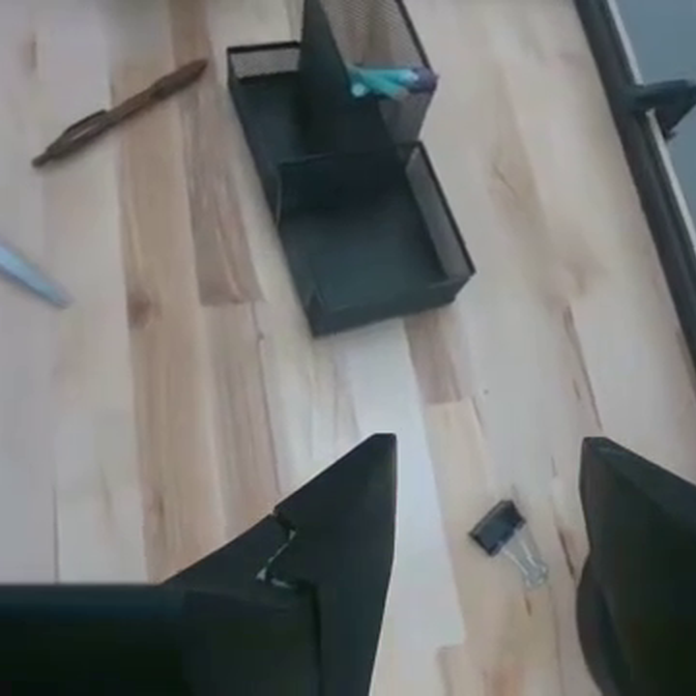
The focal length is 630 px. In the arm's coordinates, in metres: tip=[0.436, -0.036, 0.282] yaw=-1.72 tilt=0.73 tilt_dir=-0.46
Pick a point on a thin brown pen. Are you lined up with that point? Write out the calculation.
Thin brown pen: pixel (120, 111)
Where the gripper would land if lowered straight down: (317, 534)
Gap right in the picture ~ -0.151 m
Gap up in the picture ~ 0.271 m
Picture right, in the arm's axes = (cos(yaw), sin(yaw)) = (cos(-1.72), sin(-1.72)) = (-0.149, -0.989)
Picture up, in the arm's axes = (-sin(yaw), cos(yaw)) = (0.989, -0.149)
Move = gap right * picture right + gap up * picture up = -0.151 * (-0.149, -0.989) + 0.271 * (0.989, -0.149) = (0.291, 0.109) m
Target = tip + move = (0.436, -0.036) + (0.291, 0.109) = (0.727, 0.073) m
Distance to move = sqrt(0.291**2 + 0.109**2) = 0.311 m
Lined up (within 0.02 m)? 0.311 >= 0.02, so no
